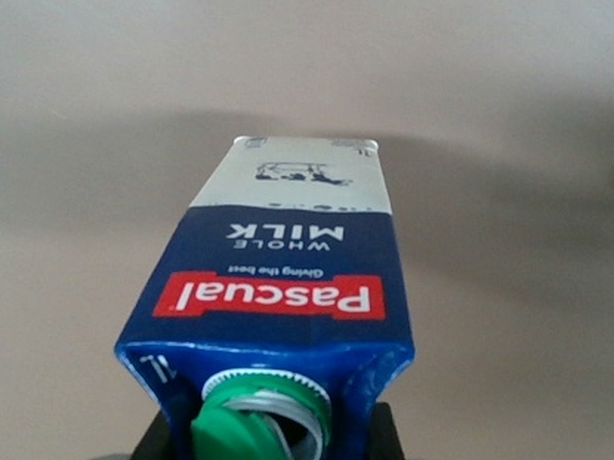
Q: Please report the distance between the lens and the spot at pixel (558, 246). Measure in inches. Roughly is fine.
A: The spot at pixel (558, 246) lies at roughly 17 inches from the camera.
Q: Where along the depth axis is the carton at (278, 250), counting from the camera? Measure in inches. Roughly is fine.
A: From where the picture was taken, the carton at (278, 250) is about 7 inches away.
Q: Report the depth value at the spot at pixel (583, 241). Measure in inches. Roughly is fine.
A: The depth of the spot at pixel (583, 241) is 17 inches.
